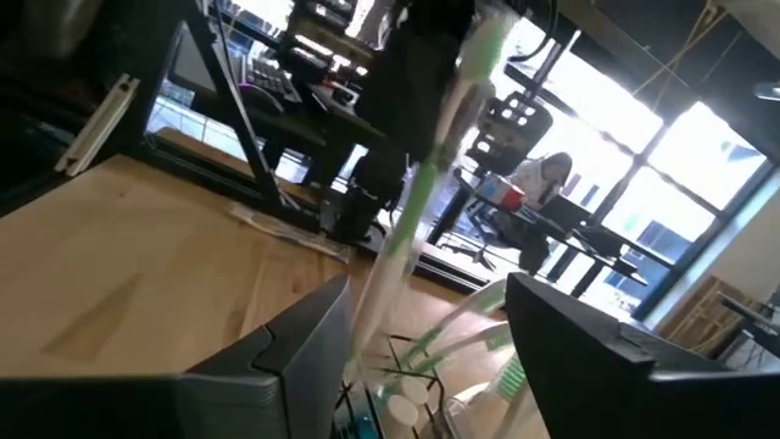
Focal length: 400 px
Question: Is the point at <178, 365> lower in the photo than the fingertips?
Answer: yes

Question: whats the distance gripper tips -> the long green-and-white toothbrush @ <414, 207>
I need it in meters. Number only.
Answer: 0.084

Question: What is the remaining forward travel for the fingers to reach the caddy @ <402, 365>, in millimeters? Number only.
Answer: 145

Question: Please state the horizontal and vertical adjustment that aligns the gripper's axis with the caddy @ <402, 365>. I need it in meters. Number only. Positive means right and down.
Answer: [-0.007, 0.152]

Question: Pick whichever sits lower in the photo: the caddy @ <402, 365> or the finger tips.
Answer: the caddy @ <402, 365>

